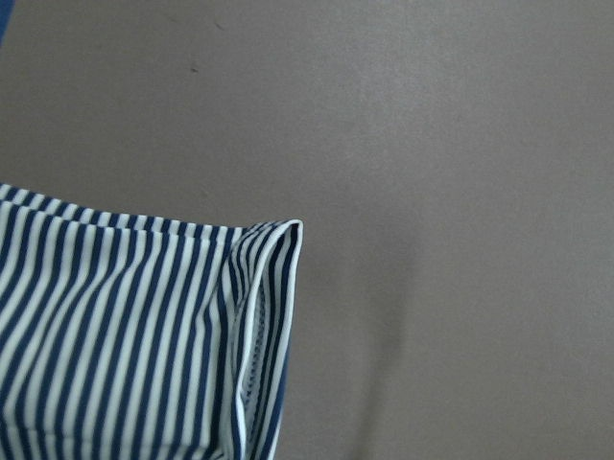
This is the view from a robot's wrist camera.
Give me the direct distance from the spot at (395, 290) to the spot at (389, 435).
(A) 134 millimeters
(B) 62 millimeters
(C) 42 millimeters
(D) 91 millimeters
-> B
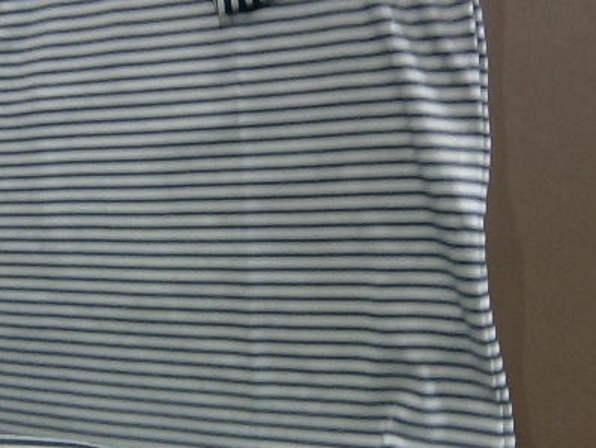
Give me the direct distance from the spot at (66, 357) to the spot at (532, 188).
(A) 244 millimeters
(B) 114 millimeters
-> A
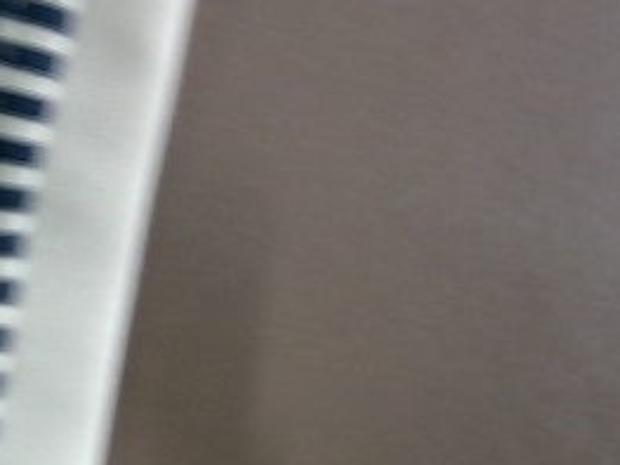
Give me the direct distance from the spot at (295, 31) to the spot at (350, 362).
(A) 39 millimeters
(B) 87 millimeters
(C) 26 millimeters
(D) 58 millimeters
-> D
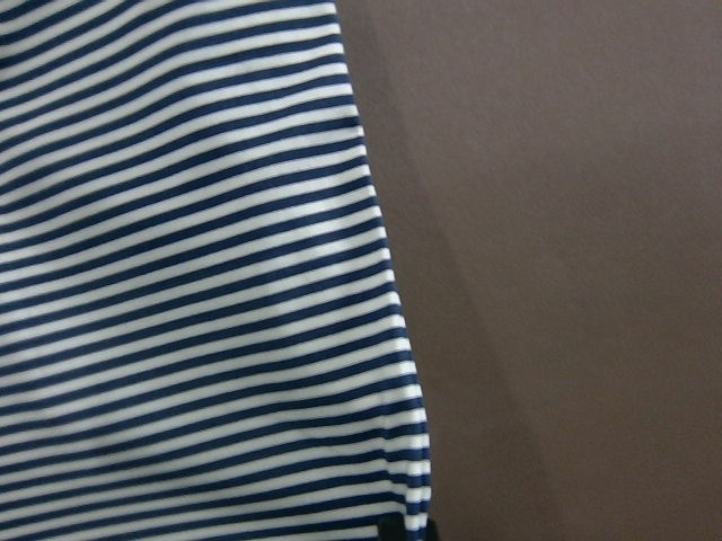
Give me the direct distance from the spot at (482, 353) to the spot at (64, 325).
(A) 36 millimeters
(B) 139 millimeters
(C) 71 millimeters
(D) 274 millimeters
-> B
